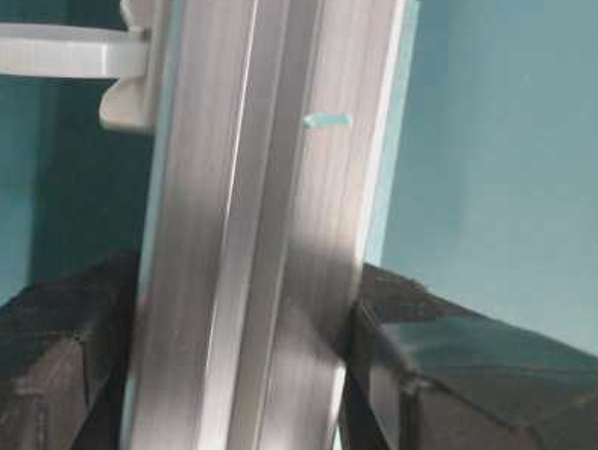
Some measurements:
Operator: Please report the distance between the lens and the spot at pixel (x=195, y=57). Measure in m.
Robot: 0.115 meters
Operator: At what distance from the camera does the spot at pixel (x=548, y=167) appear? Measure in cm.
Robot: 18.0 centimeters
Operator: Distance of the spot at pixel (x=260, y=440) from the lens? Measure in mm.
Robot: 126 millimeters
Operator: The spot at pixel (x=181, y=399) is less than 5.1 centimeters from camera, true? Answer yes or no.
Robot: no
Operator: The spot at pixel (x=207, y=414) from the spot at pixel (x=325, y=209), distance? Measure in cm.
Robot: 3.1 centimeters
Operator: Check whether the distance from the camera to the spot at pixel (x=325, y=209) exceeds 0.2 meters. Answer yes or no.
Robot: no
